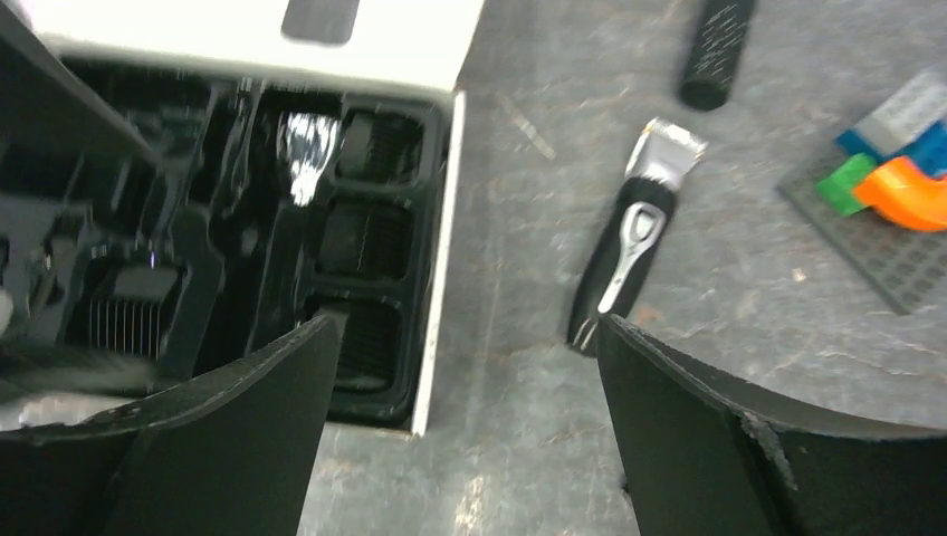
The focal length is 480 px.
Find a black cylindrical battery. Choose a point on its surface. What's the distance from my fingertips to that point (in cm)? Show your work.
Where the fingertips would meet: at (467, 325), depth ≈ 14.9 cm
Black cylindrical battery: at (711, 66), depth ≈ 36.2 cm
Forward = object depth - fingertip depth = 36.2 - 14.9 = 21.3 cm
Right of the fingertips ≈ 18.4 cm
Down from the fingertips ≈ -17.1 cm
Total distance = sqrt(forward^2 + right^2 + down^2) = sqrt(21.3^2 + 18.4^2 + (-17.1)^2) = 32.9 cm
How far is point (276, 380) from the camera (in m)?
0.101
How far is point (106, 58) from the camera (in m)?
0.296
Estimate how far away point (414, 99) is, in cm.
30.3
